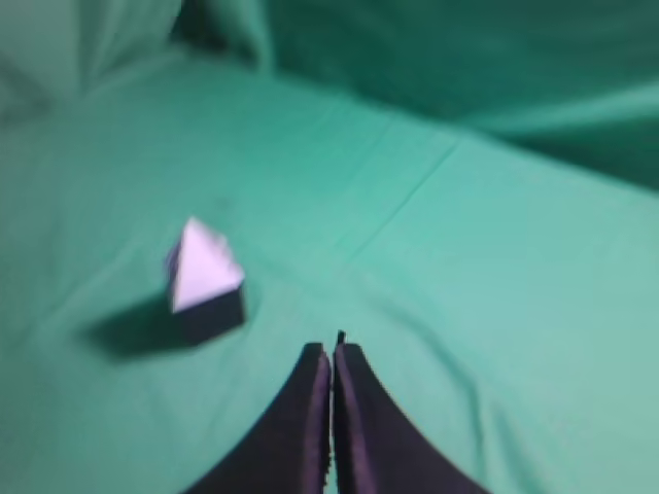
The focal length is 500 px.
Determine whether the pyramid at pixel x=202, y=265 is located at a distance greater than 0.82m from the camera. No.
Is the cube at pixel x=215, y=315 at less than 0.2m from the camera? No.
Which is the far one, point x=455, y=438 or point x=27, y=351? Point x=27, y=351, by depth.
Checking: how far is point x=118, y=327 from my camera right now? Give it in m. It's roughly 0.490m from the lens.
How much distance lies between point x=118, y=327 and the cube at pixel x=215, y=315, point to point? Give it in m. ~0.105m
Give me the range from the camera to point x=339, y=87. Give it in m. Point x=339, y=87 sits about 0.887m away.
